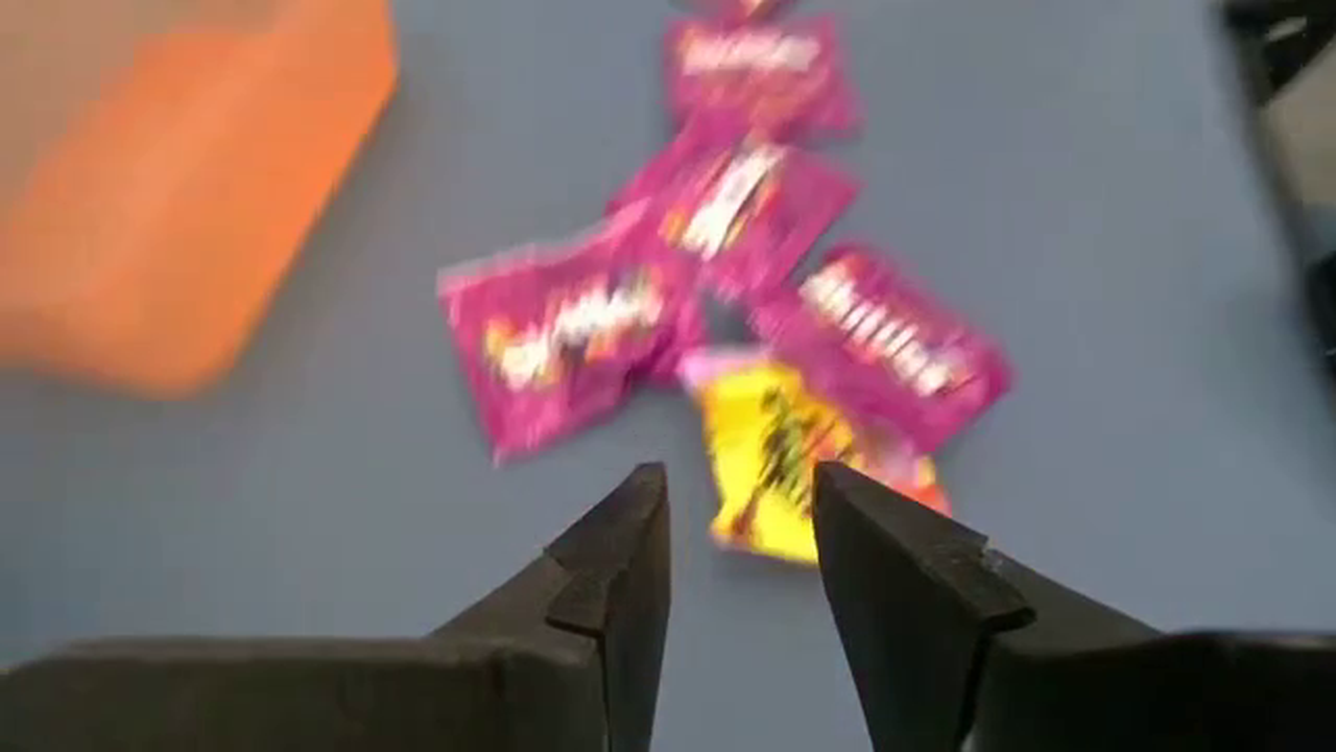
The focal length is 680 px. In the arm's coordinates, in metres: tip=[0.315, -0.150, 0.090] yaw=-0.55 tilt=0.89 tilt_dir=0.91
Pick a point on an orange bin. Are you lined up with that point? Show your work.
Orange bin: at (205, 195)
Where the gripper would land, going straight down: (667, 619)
Offset right in the picture ≈ -0.135 m
Offset up in the picture ≈ 0.099 m
Picture right, in the arm's axes = (cos(yaw), sin(yaw)) = (cos(-0.55), sin(-0.55)) = (0.853, -0.523)
Picture up, in the arm's axes = (-sin(yaw), cos(yaw)) = (0.523, 0.853)
Move = offset right × picture right + offset up × picture up = -0.135 × (0.853, -0.523) + 0.099 × (0.523, 0.853) = (-0.063, 0.155) m
Goal = tip + move = (0.315, -0.150) + (-0.063, 0.155) = (0.252, 0.005) m
Distance to move = √((-0.063)² + 0.155²) = 0.167 m
Lined up (within 0.02 m)? 0.167 ≥ 0.02, so no
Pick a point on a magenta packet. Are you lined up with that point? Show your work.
Magenta packet: at (888, 354)
Where the gripper would land, going straight down: (667, 619)
Offset right in the picture ≈ 0.071 m
Offset up in the picture ≈ 0.082 m
Picture right, in the arm's axes = (cos(yaw), sin(yaw)) = (cos(-0.55), sin(-0.55)) = (0.853, -0.523)
Picture up, in the arm's axes = (-sin(yaw), cos(yaw)) = (0.523, 0.853)
Move = offset right × picture right + offset up × picture up = 0.071 × (0.853, -0.523) + 0.082 × (0.523, 0.853) = (0.103, 0.033) m
Goal = tip + move = (0.315, -0.150) + (0.103, 0.033) = (0.418, -0.117) m
Distance to move = √(0.103² + 0.033²) = 0.108 m
Lined up (within 0.02 m)? 0.108 ≥ 0.02, so no
